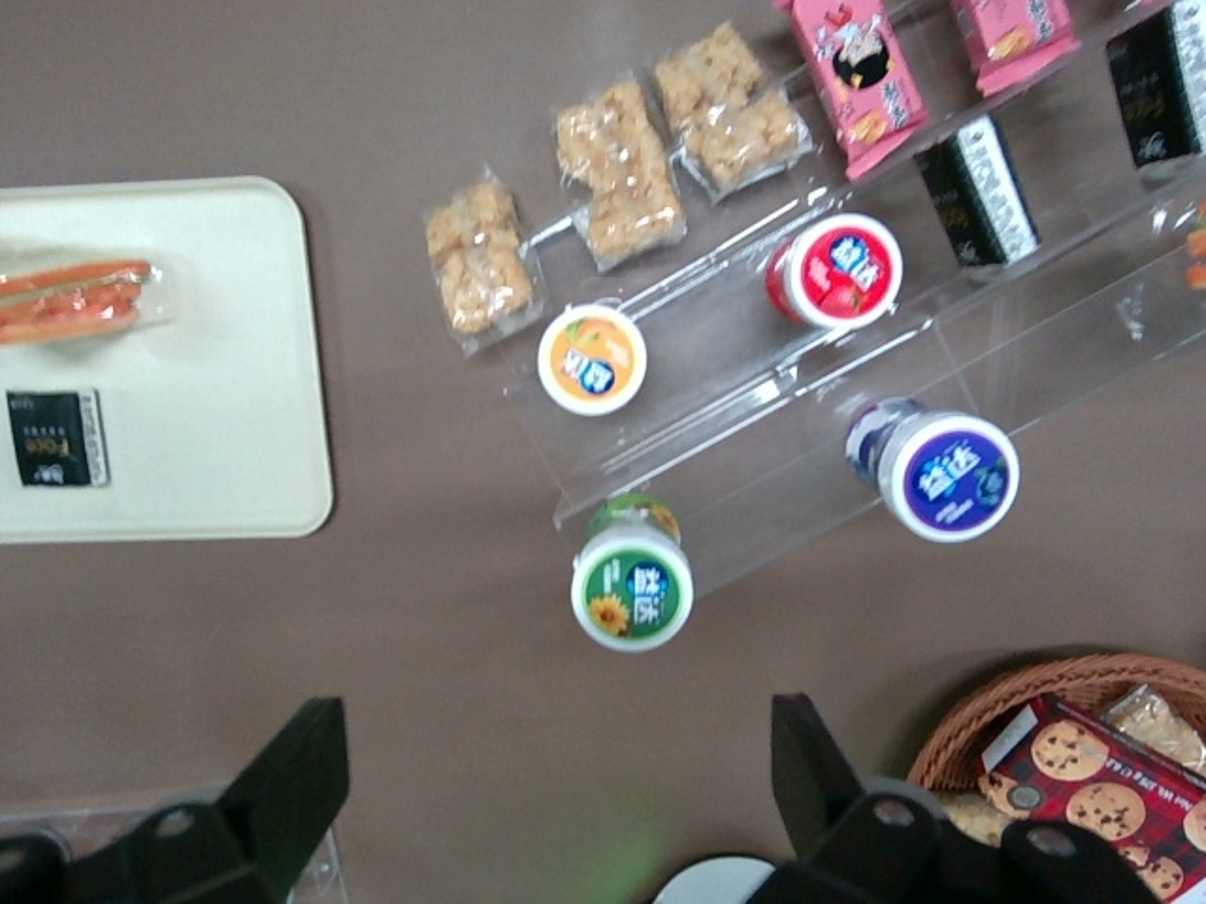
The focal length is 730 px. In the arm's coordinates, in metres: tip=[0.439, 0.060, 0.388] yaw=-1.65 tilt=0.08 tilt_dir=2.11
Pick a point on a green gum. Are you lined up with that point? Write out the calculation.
Green gum: at (634, 582)
Where the gripper would land: (637, 430)
Error right in the picture ~ 0.007 m
Error up in the picture ~ -0.034 m
Picture right, in the arm's axes = (cos(yaw), sin(yaw)) = (cos(-1.65), sin(-1.65)) = (-0.079, -0.997)
Picture up, in the arm's axes = (-sin(yaw), cos(yaw)) = (0.997, -0.079)
Move = error right * picture right + error up * picture up = 0.007 * (-0.079, -0.997) + (-0.034) * (0.997, -0.079) = (-0.034, -0.004) m
Target = tip + move = (0.439, 0.060) + (-0.034, -0.004) = (0.405, 0.056) m
Length of the move = sqrt((-0.034)**2 + (-0.004)**2) = 0.034 m
Lined up (within 0.02 m)? 0.034 >= 0.02, so no
